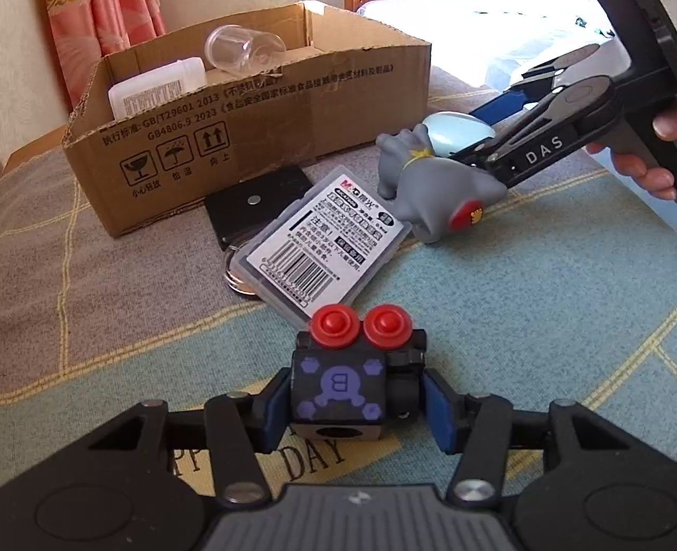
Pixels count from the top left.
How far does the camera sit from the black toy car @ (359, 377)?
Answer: 5.1 inches
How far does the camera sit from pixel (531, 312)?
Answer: 7.3 inches
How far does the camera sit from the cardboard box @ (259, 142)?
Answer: 9.4 inches
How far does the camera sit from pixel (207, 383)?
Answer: 6.7 inches
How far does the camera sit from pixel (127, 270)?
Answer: 8.5 inches
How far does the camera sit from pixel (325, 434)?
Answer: 5.2 inches
